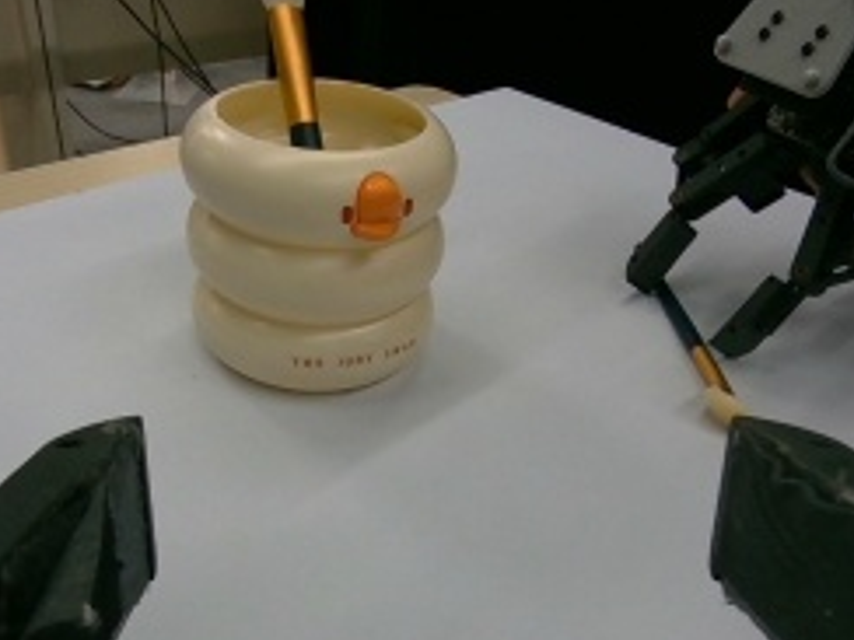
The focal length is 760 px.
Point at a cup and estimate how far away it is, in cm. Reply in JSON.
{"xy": [316, 222], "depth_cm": 25.5}
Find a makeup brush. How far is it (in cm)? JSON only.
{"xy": [299, 99], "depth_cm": 29.9}
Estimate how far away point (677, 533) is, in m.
0.27
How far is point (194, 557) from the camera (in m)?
0.24
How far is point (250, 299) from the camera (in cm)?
28.2
